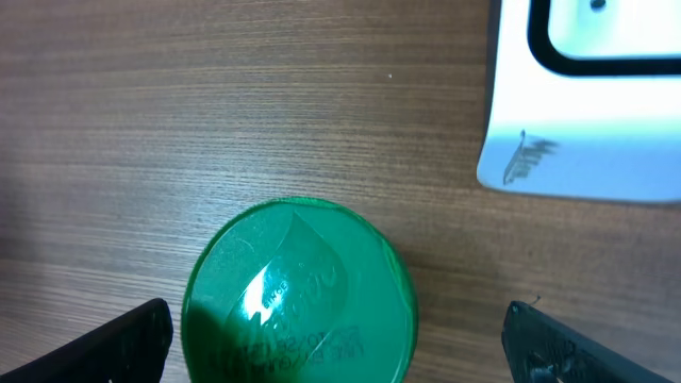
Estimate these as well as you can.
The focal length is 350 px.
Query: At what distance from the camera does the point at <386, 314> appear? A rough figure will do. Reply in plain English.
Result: About 9 cm.
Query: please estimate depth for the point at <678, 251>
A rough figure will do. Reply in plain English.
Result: 14 cm, roughly.
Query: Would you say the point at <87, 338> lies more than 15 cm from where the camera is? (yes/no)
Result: no
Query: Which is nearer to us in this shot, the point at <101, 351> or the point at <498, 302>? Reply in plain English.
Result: The point at <101, 351> is nearer.
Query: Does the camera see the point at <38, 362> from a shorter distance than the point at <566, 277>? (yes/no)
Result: yes
